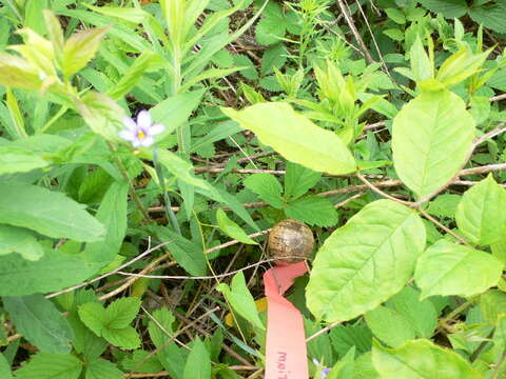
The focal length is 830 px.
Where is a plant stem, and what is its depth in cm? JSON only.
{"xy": [164, 192], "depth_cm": 46.0}
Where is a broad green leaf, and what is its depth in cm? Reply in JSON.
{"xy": [295, 137], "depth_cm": 37.5}
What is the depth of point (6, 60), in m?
0.359
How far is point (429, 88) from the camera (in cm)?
37.9
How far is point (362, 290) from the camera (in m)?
0.370
